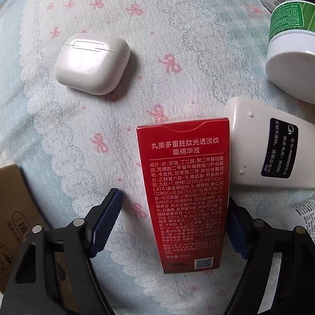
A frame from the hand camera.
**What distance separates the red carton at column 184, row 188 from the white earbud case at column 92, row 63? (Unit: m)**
Estimated: 0.098 metres.

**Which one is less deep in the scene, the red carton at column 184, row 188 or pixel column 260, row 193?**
The red carton at column 184, row 188 is closer to the camera.

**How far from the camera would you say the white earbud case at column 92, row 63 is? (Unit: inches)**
Estimated at 3.3 inches.

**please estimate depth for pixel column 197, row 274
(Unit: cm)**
The camera is 13.7 centimetres from pixel column 197, row 274.

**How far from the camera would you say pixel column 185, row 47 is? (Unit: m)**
Roughly 0.099 metres.

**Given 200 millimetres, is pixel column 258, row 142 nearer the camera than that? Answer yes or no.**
yes

